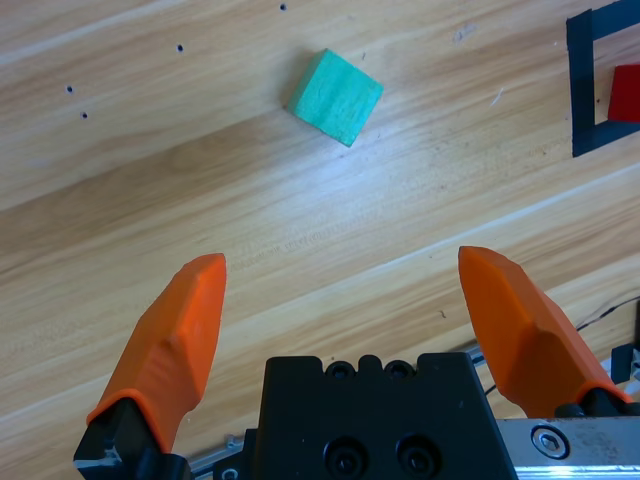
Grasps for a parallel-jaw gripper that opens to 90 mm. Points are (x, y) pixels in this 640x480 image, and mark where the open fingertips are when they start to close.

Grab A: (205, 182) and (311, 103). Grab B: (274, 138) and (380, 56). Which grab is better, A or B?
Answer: B

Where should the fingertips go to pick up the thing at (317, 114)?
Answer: [[285, 71], [367, 123]]

